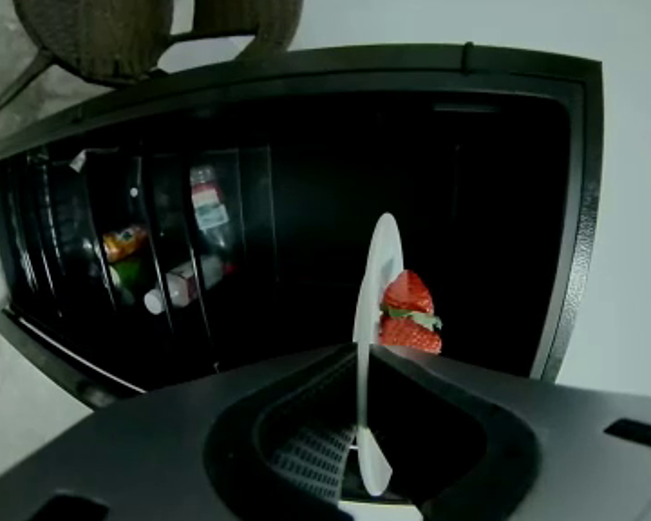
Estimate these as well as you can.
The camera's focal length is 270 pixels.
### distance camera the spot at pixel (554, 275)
That's 0.170 meters.

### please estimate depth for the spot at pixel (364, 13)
0.546 meters, roughly.

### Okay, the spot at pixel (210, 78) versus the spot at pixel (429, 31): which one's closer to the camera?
The spot at pixel (210, 78) is closer to the camera.

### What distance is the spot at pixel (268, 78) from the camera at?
0.171 meters, roughly.

